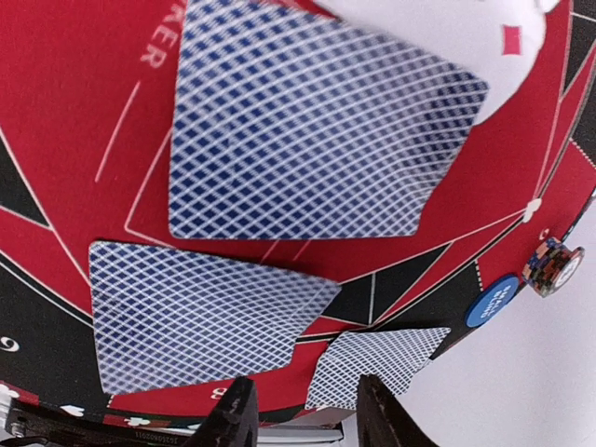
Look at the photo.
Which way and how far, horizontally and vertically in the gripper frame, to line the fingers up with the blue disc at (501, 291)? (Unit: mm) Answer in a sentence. It's 133 mm right and 29 mm down in the gripper's frame.
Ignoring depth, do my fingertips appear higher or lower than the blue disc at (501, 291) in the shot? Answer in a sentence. In the shot, the fingertips appear lower than the blue disc at (501, 291).
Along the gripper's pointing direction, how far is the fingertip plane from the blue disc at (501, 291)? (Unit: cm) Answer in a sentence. Measured along the approach axis, the fingertips are short of the blue disc at (501, 291) by 8.6 cm.
